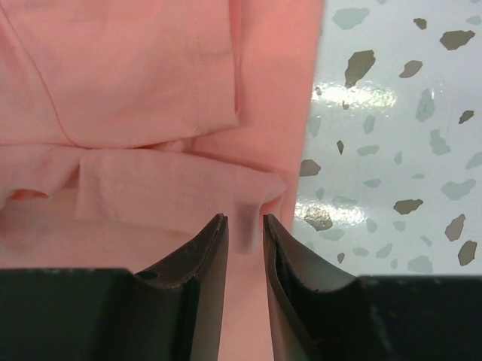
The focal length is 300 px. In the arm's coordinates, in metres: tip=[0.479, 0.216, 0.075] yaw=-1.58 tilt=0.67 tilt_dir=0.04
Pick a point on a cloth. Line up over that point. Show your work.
Cloth: pixel (153, 114)
Going straight down, the gripper lands at: (246, 205)
Error right in the image ≈ -0.057 m
Error up in the image ≈ 0.053 m
Image right, in the arm's axes = (cos(yaw), sin(yaw)) = (cos(-1.58), sin(-1.58)) = (-0.009, -1.000)
Image up, in the arm's axes = (-sin(yaw), cos(yaw)) = (1.000, -0.009)
Move = error right × image right + error up × image up = -0.057 × (-0.009, -1.000) + 0.053 × (1.000, -0.009) = (0.054, 0.057) m
Target = tip + move = (0.479, 0.216) + (0.054, 0.057) = (0.533, 0.273) m
Length of the move = √(0.054² + 0.057²) = 0.079 m
Already lined up (within 0.02 m)? 0.079 ≥ 0.02, so no
